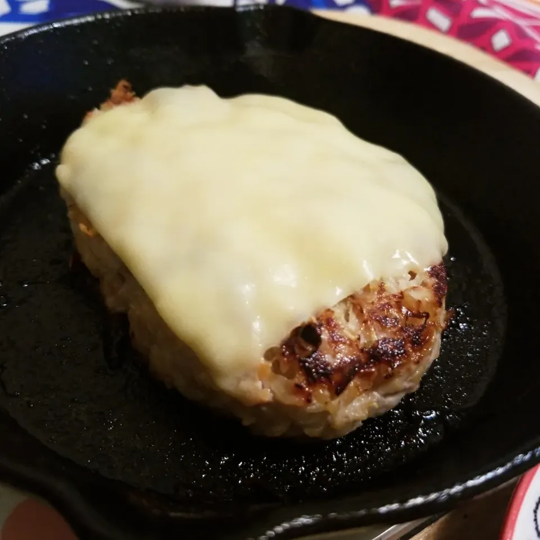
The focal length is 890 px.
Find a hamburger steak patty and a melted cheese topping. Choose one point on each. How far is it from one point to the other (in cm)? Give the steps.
Hamburger steak patty: at (306, 359), depth ≈ 23.9 cm
Melted cheese topping: at (245, 213), depth ≈ 25.2 cm
Difference in the image plane ≈ 4.4 cm
Depth difference = 25.2 − 23.9 = 1.3 cm
Distance = √(difference in the image plane² + depth difference²) = √(4.4² + 1.3²) = 4.6 cm
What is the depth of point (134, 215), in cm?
25.6
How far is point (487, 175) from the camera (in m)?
0.34
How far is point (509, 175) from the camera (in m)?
0.33
